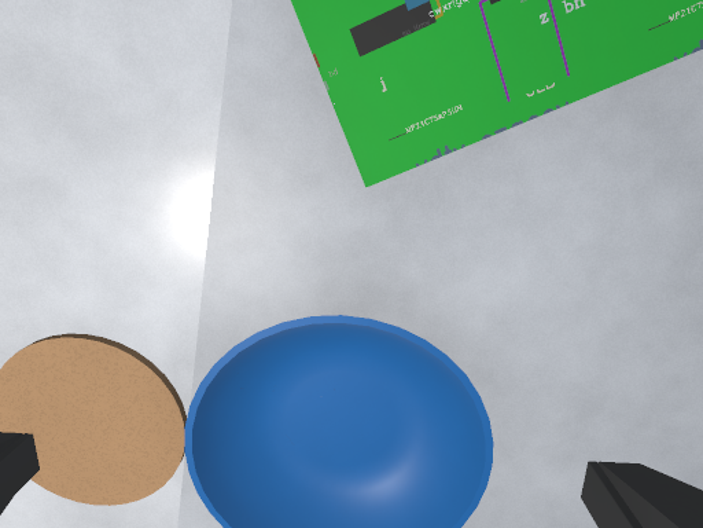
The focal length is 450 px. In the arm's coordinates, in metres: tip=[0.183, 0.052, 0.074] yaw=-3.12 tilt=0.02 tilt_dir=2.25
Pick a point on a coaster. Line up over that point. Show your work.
Coaster: at (94, 418)
Going straight down, the gripper lands at: (339, 276)
Error right in the picture ≈ -0.112 m
Error up in the picture ≈ -0.071 m
Picture right, in the arm's axes = (cos(yaw), sin(yaw)) = (cos(-3.12), sin(-3.12)) = (-1.000, -0.022)
Picture up, in the arm's axes = (-sin(yaw), cos(yaw)) = (0.022, -1.000)
Move = error right × picture right + error up × picture up = -0.112 × (-1.000, -0.022) + (-0.071) × (0.022, -1.000) = (0.110, 0.073) m
Target = tip + move = (0.183, 0.052) + (0.110, 0.073) = (0.293, 0.125) m
Distance to move = √(0.110² + 0.073²) = 0.132 m
Lined up to begin with (within 0.02 m)? 0.132 ≥ 0.02, so no
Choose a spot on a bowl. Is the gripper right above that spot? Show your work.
Bowl: at (338, 431)
Going straight down, the gripper lands at: (339, 276)
Error right in the picture ≈ 0.001 m
Error up in the picture ≈ -0.073 m
Picture right, in the arm's axes = (cos(yaw), sin(yaw)) = (cos(-3.12), sin(-3.12)) = (-1.000, -0.022)
Picture up, in the arm's axes = (-sin(yaw), cos(yaw)) = (0.022, -1.000)
Move = error right × picture right + error up × picture up = 0.001 × (-1.000, -0.022) + (-0.073) × (0.022, -1.000) = (-0.003, 0.073) m
Target = tip + move = (0.183, 0.052) + (-0.003, 0.073) = (0.180, 0.125) m
Distance to move = √((-0.003)² + 0.073²) = 0.073 m
Lined up (within 0.02 m)? 0.073 ≥ 0.02, so no
